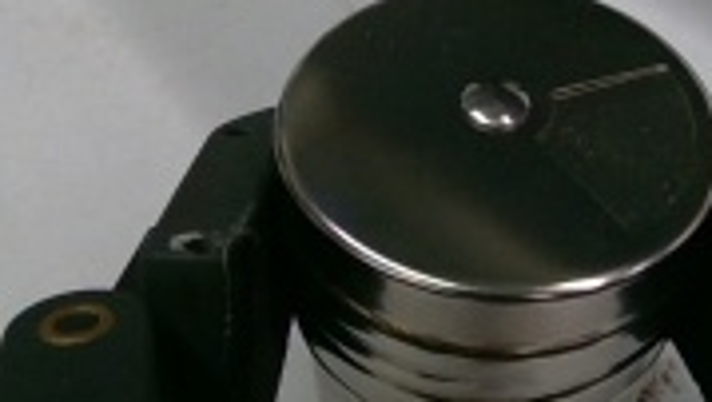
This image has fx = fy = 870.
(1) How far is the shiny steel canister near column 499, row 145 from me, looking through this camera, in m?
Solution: Maybe 0.061 metres.
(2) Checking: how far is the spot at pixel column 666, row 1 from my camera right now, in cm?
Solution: Close to 21.5 centimetres.
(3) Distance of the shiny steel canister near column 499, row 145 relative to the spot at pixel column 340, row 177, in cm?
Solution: Just about 1.2 centimetres.
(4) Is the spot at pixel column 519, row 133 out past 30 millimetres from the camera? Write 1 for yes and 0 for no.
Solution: 1
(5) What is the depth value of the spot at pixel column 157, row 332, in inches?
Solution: 2.9 inches.
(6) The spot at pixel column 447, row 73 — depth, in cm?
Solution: Estimated at 6.6 centimetres.
